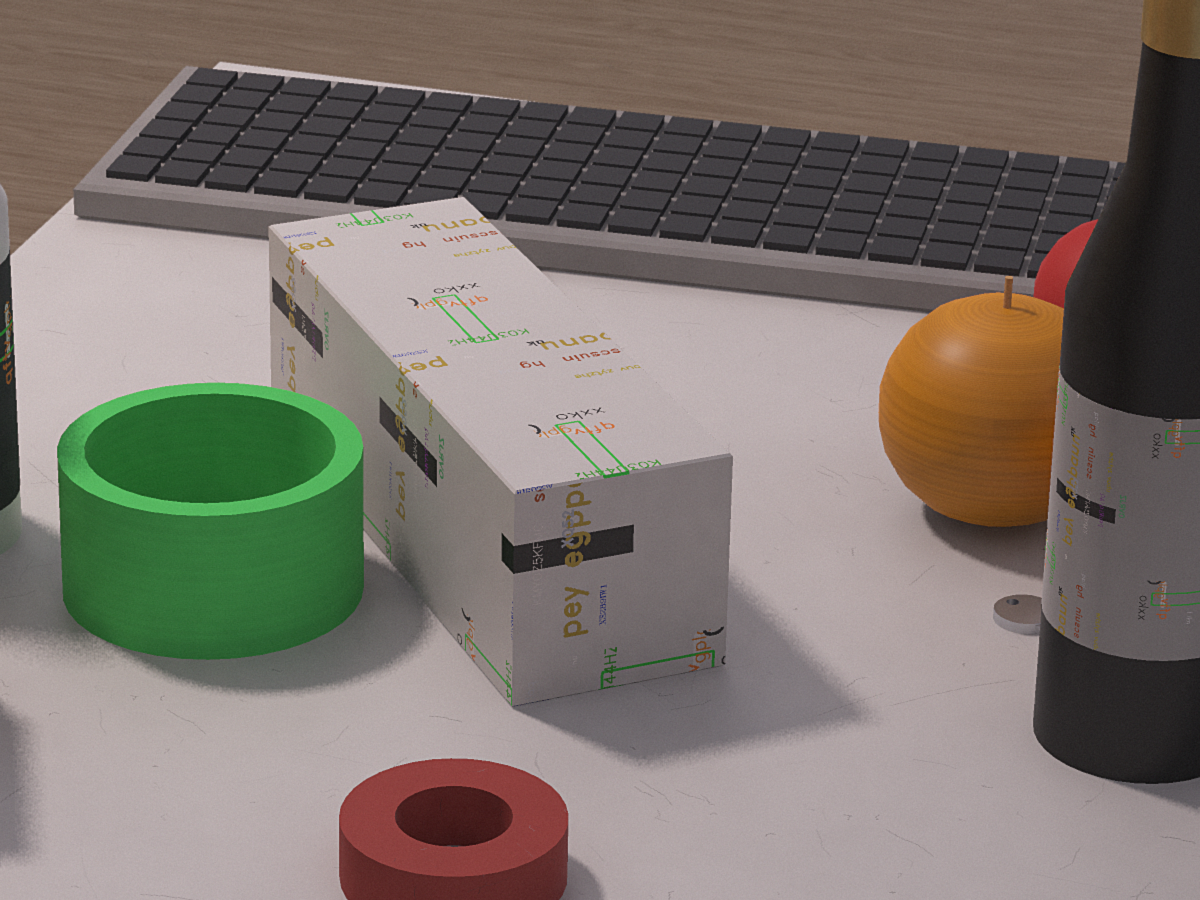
Looking at this photo, what's the depth of the keyboard at pixel (x=604, y=187), in m? Reply in plain English.

The keyboard at pixel (x=604, y=187) sits 1.55 m from the camera.

i need the depth for the box at pixel (x=508, y=450)
(in m) Reply in plain English.

The camera is separated from the box at pixel (x=508, y=450) by 1.22 m.

Need to know how much deeper pixel (x=128, y=105) is than pixel (x=1126, y=777). (in m) Reply in plain English.

The camera's distance to pixel (x=128, y=105) is greater than its distance to pixel (x=1126, y=777) by 2.16 m.

Checking: how far is pixel (x=639, y=1) from my camera right now, in m? Reply in plain English.

From the viewpoint of this photo, pixel (x=639, y=1) is 3.60 m away.

What's the z-distance of pixel (x=1058, y=308) from the camera, in m? Reply in plain English.

Along the camera's viewing axis, pixel (x=1058, y=308) is 1.33 m out.

So is pixel (x=1198, y=758) further from the camera than 2 m, would you say? Write 1 for yes and 0 for no.

0

How far away does pixel (x=538, y=767) sit from the point where this was shot, in m? Reply in plain English.

The estimated depth of pixel (x=538, y=767) from the camera is 1.20 m.

